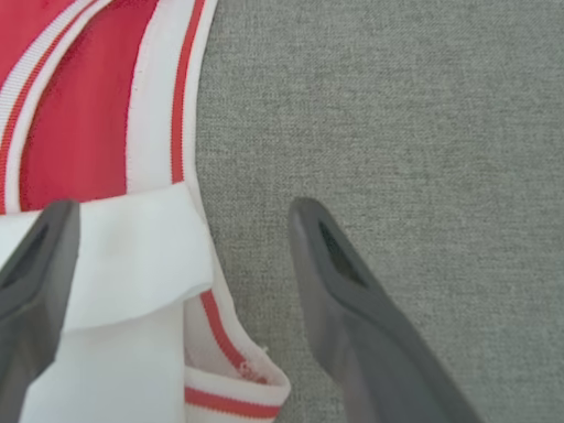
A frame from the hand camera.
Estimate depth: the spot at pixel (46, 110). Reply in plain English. Depth: 15.5 centimeters.
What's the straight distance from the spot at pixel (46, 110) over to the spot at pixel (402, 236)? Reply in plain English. Best guess: 11.0 centimeters.
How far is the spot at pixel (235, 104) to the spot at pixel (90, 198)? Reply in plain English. approx 5.1 centimeters
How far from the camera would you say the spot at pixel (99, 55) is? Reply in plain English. Estimated at 16.1 centimeters.
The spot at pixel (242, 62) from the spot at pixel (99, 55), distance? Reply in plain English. Close to 4.5 centimeters.
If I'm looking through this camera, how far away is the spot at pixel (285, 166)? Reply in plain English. 15.7 centimeters, roughly.
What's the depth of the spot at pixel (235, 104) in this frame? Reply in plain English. Close to 16.2 centimeters.
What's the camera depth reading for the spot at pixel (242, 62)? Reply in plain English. Looks like 16.6 centimeters.
